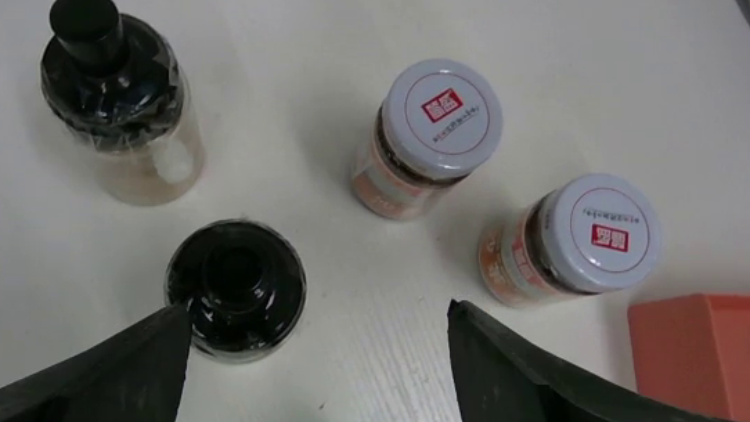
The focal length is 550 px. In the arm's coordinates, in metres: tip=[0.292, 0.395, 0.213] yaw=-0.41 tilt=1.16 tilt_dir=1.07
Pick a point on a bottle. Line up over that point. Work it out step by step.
Bottle: at (115, 85)
Where the gripper would land: (269, 363)
Error right in the picture ~ -0.074 m
Error up in the picture ~ 0.103 m
Picture right, in the arm's axes = (cos(yaw), sin(yaw)) = (cos(-0.41), sin(-0.41)) = (0.917, -0.399)
Picture up, in the arm's axes = (-sin(yaw), cos(yaw)) = (0.399, 0.917)
Move = error right * picture right + error up * picture up = -0.074 * (0.917, -0.399) + 0.103 * (0.399, 0.917) = (-0.027, 0.124) m
New position = tip + move = (0.292, 0.395) + (-0.027, 0.124) = (0.265, 0.519) m
Length of the move = sqrt((-0.027)**2 + 0.124**2) = 0.127 m
Already lined up (within 0.02 m)? 0.127 >= 0.02, so no
